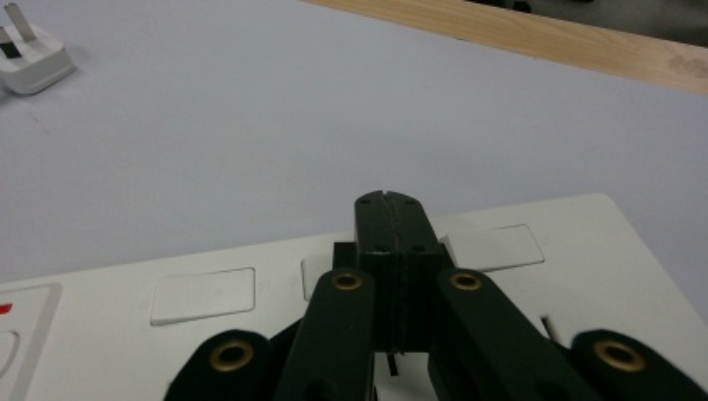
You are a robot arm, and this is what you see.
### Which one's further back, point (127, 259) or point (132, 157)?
point (132, 157)

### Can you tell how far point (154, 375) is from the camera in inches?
3.7

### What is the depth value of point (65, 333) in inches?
3.9

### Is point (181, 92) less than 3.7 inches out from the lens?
No

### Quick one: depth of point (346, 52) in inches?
8.9

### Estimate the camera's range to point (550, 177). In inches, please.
6.3

